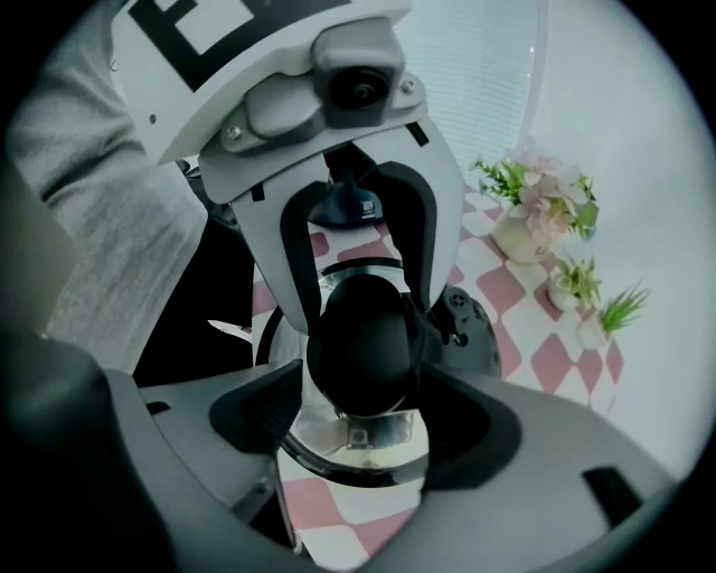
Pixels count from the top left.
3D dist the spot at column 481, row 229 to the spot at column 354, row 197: 25.2 cm.
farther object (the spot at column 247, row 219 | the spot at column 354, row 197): The spot at column 354, row 197.
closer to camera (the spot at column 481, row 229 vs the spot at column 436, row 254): The spot at column 436, row 254.
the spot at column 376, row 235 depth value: 28.3 cm.
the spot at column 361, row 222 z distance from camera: 26.2 cm.
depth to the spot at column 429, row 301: 11.0 cm.
